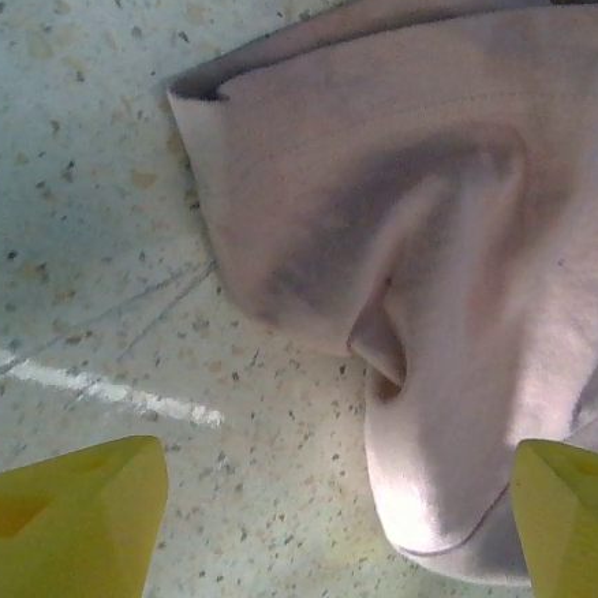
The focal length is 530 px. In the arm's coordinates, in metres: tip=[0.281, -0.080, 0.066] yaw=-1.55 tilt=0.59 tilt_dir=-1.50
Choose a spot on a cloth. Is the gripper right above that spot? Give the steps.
Cloth: pixel (481, 180)
Going straight down, the gripper lands at: (217, 325)
Offset right in the picture ≈ 0.070 m
Offset up in the picture ≈ 0.032 m
Picture right, in the arm's axes = (cos(yaw), sin(yaw)) = (cos(-1.55), sin(-1.55)) = (0.021, -1.000)
Picture up, in the arm's axes = (-sin(yaw), cos(yaw)) = (1.000, 0.021)
Move = offset right * picture right + offset up * picture up = 0.070 * (0.021, -1.000) + 0.032 * (1.000, 0.021) = (0.033, -0.069) m
New position = tip + move = (0.281, -0.080) + (0.033, -0.069) = (0.314, -0.149) m
Distance to move = sqrt(0.033^2 + (-0.069)^2) = 0.076 m
Lined up (within 0.02 m)? 0.076 >= 0.02, so no
